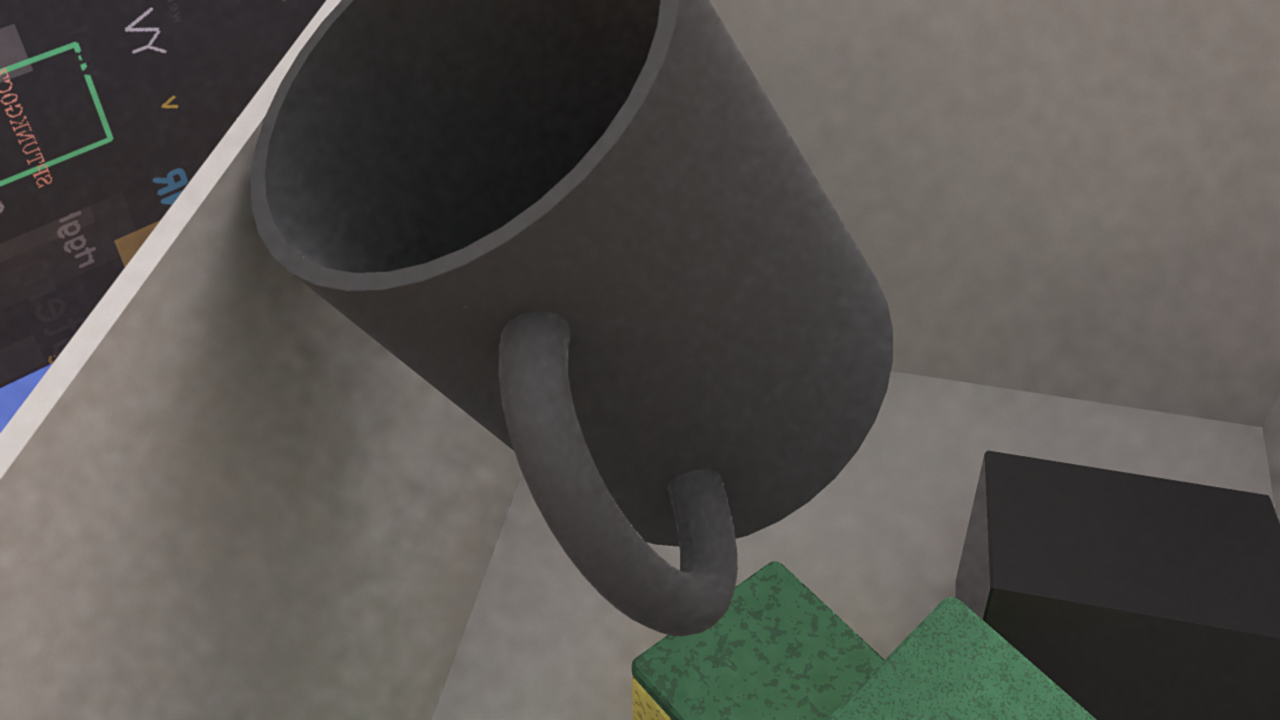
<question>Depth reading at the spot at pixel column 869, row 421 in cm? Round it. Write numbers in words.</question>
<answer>Twenty-five centimetres</answer>
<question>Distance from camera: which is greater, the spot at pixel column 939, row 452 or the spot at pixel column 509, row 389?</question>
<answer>The spot at pixel column 939, row 452</answer>
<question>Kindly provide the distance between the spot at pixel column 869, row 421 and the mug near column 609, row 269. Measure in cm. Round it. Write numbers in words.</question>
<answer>Eight centimetres</answer>
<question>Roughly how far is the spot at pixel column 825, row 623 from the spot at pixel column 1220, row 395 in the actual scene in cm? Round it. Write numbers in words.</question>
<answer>Nineteen centimetres</answer>
